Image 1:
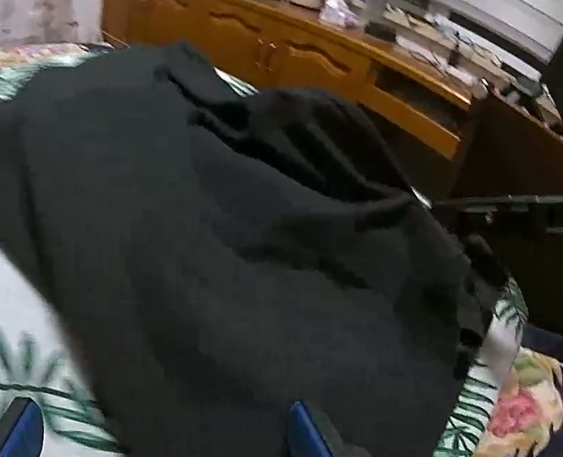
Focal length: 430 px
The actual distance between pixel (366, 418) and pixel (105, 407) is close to 96 millimetres.
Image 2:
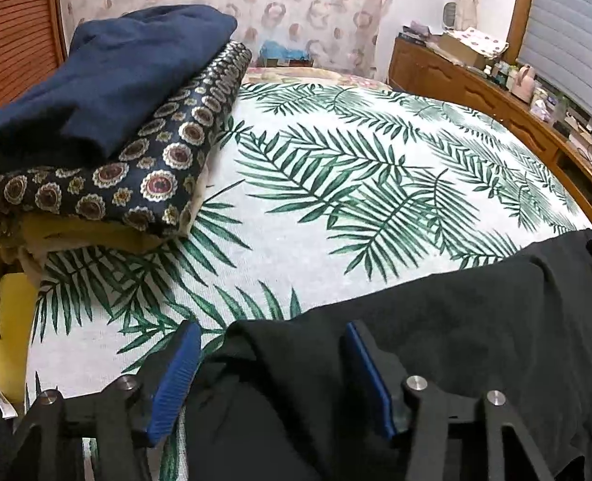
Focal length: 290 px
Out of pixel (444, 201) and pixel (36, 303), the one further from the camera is pixel (444, 201).
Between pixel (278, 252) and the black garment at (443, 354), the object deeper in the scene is pixel (278, 252).
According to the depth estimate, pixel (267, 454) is 88 millimetres from the camera.
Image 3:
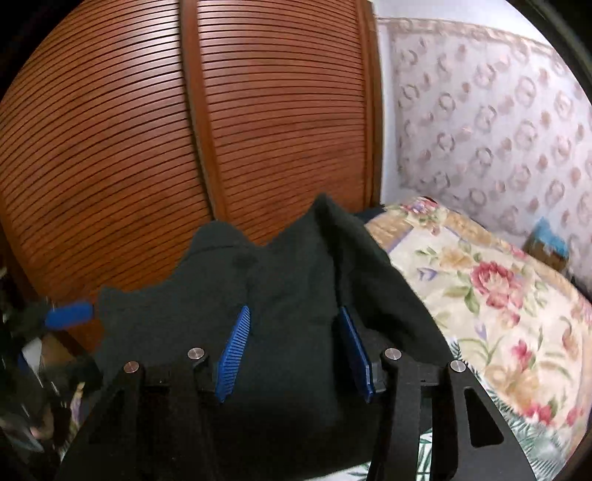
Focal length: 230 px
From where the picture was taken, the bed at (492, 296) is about 515 millimetres away.
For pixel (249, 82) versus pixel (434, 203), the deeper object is pixel (434, 203).
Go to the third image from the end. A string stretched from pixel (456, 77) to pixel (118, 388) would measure 1538 millimetres.
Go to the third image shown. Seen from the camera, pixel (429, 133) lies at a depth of 1394 millimetres.
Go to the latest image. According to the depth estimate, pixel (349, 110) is 843 millimetres from the camera.
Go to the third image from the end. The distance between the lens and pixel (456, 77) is 1374 millimetres.
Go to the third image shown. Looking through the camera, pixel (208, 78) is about 500 millimetres away.
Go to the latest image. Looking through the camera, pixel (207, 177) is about 665 millimetres away.
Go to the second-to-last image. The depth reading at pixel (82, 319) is 118 millimetres.
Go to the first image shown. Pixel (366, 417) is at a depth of 145 millimetres.
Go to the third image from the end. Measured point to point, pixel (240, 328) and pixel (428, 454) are 94 millimetres apart.
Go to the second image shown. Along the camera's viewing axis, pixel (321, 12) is 1538 millimetres out.
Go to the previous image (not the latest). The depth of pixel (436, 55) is 1472 millimetres.
